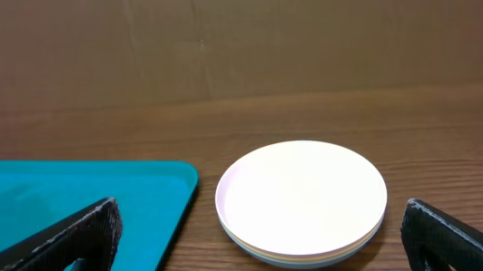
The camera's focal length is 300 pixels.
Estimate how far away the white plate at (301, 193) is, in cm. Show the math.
Physical span ≈ 18.2 cm
Edge pixels: (215, 198), (386, 198)
Span in the image = 386 − 215 = 171 px
Depth = focal length × physical span / span in the image = 300 × 18.2 / 171 = 31.9 cm
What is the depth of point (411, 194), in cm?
33.9
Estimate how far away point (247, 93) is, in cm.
63.7
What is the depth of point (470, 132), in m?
0.432
